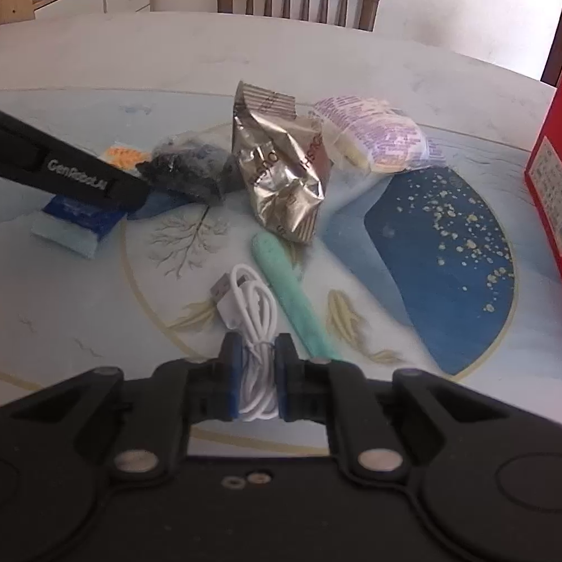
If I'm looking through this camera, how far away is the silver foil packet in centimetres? 21.9 centimeters
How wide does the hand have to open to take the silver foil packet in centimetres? 5.6 centimeters
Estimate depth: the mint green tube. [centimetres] 21.5 centimeters
